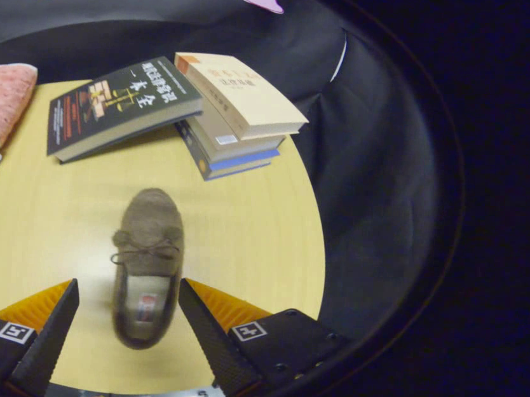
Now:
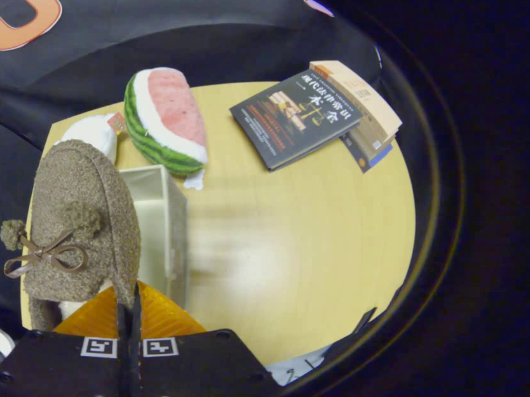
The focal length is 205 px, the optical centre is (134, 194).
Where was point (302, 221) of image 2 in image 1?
[76, 221]
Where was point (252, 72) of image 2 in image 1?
hidden
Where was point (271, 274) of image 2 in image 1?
[25, 273]
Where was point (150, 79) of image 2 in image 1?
out of view
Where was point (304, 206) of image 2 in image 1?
[85, 204]
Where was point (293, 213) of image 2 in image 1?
[66, 210]
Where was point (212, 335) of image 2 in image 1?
on the gripper
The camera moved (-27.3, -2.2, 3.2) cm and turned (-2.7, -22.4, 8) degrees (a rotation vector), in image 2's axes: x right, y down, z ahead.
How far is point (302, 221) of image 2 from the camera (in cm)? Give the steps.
Same point in image 1: (76, 221)
Lens distortion: too large to triangulate
Depth by eye ~ 28.0 cm
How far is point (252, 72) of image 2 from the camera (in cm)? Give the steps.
Same point in image 1: hidden, so can't triangulate
Depth by eye ~ 46.1 cm
